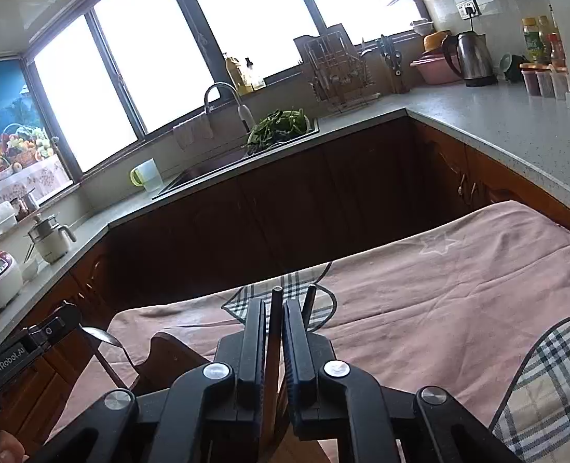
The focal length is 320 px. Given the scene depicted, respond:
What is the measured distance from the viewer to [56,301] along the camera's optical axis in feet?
3.24

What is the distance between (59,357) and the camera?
91.0 cm

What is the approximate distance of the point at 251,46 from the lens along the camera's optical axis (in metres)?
1.66

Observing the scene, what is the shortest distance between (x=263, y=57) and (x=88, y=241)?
1.39m

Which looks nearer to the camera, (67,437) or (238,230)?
(67,437)

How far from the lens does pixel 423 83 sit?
139.8 centimetres

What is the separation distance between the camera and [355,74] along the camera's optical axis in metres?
1.36

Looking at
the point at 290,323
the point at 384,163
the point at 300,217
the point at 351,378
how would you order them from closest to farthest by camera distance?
the point at 351,378 → the point at 290,323 → the point at 384,163 → the point at 300,217

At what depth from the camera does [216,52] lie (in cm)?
167.4

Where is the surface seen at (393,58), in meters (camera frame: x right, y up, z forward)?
(0.529, 0.817, 1.301)

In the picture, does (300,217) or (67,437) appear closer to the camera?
(67,437)

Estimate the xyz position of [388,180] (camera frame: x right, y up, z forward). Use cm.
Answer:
(40.8, 19.8, 120.1)

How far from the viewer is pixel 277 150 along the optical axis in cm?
120.5

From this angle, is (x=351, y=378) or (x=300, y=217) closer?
(x=351, y=378)

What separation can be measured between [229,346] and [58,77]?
262.3 cm

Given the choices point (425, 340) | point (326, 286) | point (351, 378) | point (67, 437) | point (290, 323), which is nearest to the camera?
point (67, 437)

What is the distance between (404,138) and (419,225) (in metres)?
0.38

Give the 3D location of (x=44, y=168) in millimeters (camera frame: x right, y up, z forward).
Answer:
(-1689, 442, 1761)

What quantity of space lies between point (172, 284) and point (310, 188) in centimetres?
84.0

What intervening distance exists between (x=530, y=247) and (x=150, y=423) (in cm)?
44.4

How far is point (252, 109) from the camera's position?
5.344ft

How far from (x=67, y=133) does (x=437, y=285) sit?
2.56 meters

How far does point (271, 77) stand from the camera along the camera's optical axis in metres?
1.67
